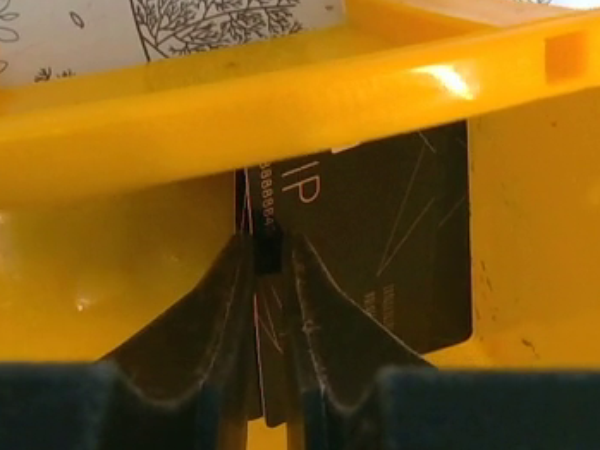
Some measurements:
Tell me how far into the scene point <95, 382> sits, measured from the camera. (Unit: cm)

3.6

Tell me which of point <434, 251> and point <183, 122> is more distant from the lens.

point <434, 251>

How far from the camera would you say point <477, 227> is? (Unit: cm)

17.6

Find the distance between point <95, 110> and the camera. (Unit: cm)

7.6

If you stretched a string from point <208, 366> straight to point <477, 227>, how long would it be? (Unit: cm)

11.3

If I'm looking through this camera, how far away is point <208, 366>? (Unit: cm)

7.9

